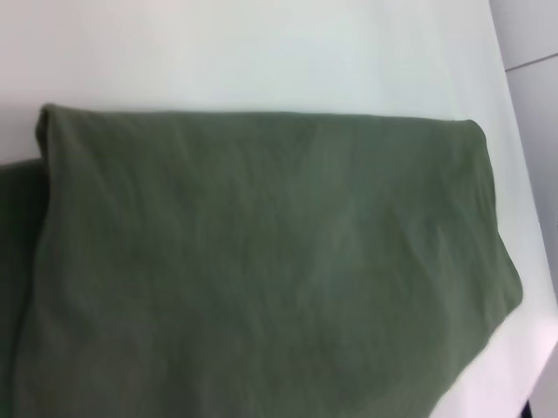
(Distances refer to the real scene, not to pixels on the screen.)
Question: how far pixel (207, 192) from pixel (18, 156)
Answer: That's roughly 7.3cm.

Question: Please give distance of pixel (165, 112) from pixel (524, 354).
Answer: 52.9cm

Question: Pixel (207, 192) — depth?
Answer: Approximately 22.6cm.

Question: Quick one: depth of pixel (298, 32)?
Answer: Maybe 34.2cm.

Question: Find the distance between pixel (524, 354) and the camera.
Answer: That's 59.6cm.

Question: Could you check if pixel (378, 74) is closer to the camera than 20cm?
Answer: nope

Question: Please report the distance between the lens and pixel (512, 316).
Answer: I'd estimate 58.7cm.

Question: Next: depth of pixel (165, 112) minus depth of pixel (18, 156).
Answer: by 4.7cm

